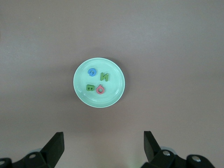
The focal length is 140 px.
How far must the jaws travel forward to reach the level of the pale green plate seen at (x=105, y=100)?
0.386 m
